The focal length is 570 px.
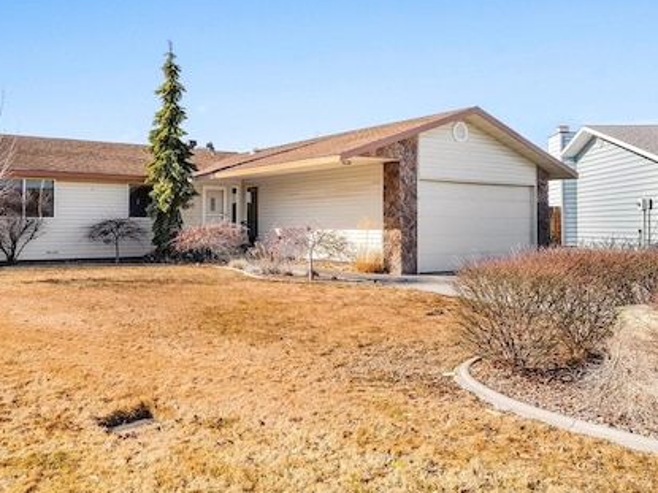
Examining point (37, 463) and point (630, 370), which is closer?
point (37, 463)

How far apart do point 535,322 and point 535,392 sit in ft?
2.11

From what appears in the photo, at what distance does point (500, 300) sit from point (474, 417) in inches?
52.0

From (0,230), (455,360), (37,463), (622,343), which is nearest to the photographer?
(37,463)

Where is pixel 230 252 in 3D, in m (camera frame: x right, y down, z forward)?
(-2.99, 0.19, 17.20)

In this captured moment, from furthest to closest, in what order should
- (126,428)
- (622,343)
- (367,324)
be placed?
(367,324)
(622,343)
(126,428)

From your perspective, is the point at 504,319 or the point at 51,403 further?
the point at 504,319

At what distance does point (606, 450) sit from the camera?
363 centimetres

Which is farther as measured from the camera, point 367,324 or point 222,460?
point 367,324

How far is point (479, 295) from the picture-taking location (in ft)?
17.6

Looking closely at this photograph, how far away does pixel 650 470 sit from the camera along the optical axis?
11.1 feet

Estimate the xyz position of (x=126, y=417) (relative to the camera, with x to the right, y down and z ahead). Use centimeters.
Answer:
(-150, 126, 416)

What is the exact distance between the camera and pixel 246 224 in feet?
67.7

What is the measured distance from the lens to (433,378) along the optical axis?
5355 millimetres

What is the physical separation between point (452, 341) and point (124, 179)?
14.6 metres

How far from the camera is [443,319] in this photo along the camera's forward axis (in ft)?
27.6

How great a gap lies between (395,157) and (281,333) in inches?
319

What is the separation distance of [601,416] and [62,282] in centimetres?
1038

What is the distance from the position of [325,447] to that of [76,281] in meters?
9.79

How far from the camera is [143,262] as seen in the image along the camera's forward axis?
712 inches

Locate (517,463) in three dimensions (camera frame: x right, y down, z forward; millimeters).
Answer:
(1065, 1235, 3427)

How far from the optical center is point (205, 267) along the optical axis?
52.9ft

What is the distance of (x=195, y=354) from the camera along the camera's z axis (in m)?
6.00
